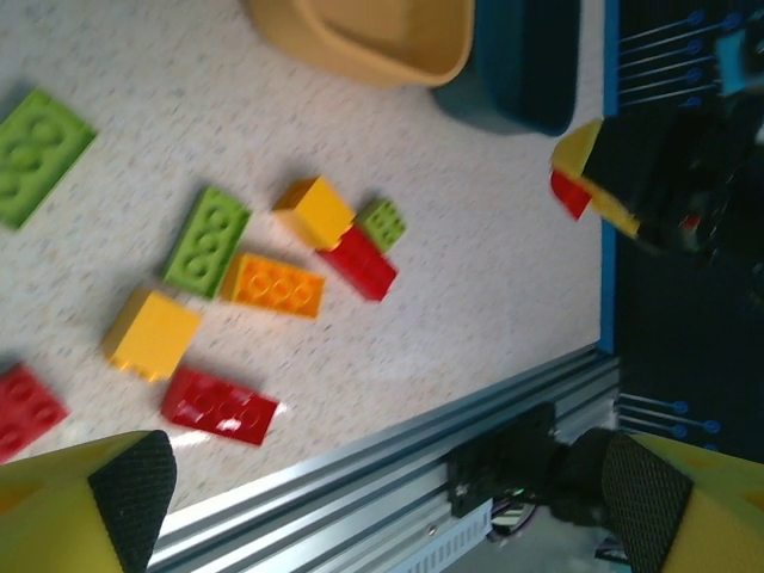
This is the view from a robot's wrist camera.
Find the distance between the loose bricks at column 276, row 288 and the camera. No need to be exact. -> Approximately 30 centimeters
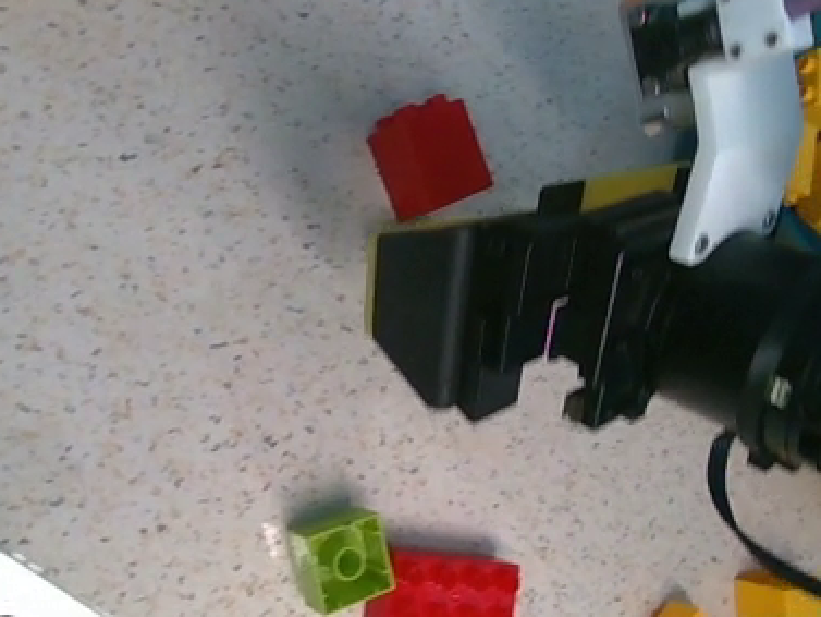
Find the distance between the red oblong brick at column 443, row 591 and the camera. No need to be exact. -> Approximately 35 centimeters
